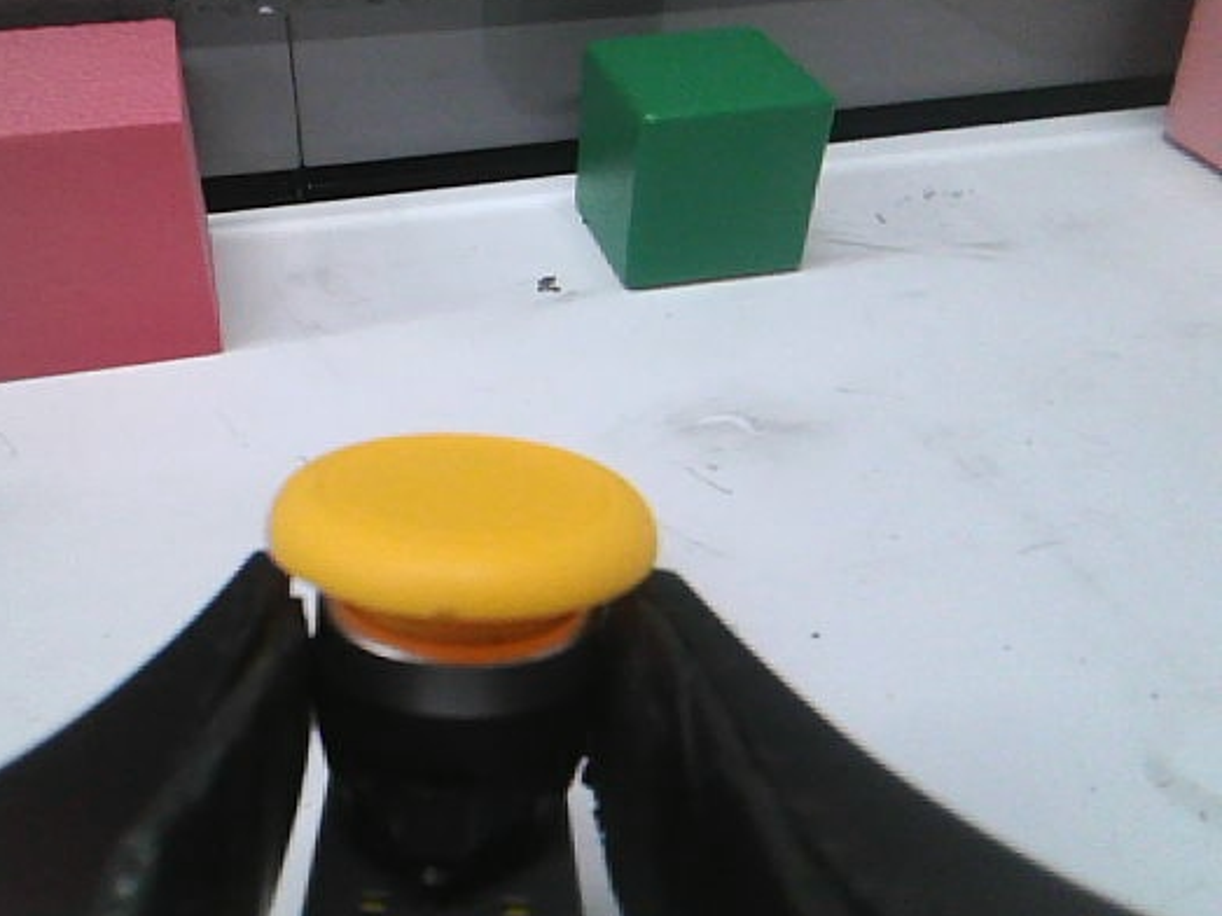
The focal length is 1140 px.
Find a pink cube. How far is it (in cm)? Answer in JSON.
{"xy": [36, 150], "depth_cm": 23.2}
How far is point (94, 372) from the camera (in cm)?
26.7
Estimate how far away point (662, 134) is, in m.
0.27
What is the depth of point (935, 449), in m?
0.25
